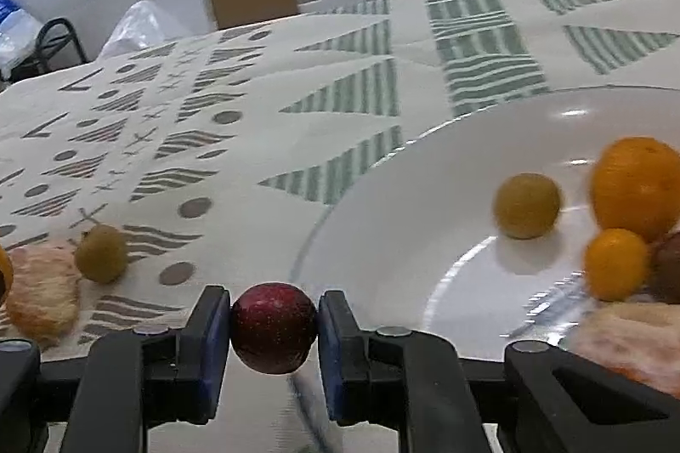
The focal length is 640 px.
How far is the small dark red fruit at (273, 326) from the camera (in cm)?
13.2
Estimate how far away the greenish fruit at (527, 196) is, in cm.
24.5
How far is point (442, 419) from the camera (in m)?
0.070
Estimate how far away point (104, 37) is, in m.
1.982
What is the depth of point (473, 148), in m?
0.255
